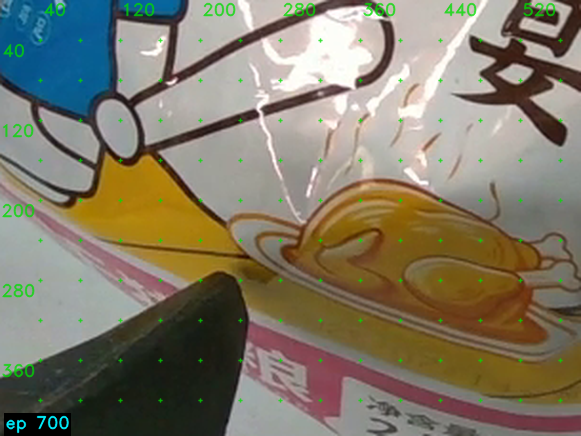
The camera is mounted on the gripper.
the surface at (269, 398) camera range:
0.259 metres
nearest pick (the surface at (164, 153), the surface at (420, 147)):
the surface at (420, 147)
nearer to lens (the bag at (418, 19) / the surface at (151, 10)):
the bag at (418, 19)
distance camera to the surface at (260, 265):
0.141 metres
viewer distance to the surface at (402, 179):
0.118 metres
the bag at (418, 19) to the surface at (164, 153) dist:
0.049 metres
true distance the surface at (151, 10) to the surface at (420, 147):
0.049 metres
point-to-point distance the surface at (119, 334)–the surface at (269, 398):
0.145 metres
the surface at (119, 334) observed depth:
0.121 metres
